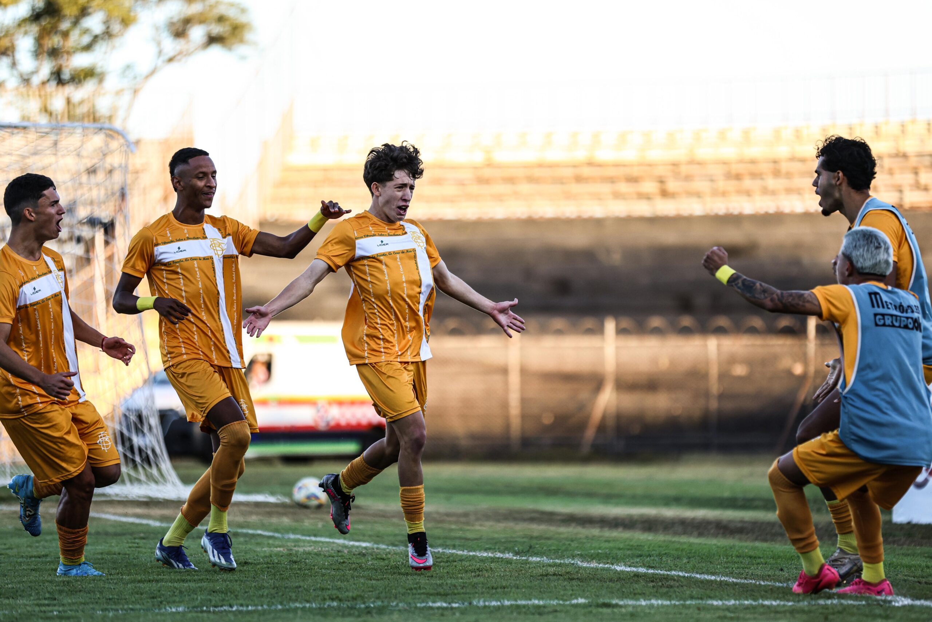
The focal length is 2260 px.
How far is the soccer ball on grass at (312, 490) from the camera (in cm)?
2021.9
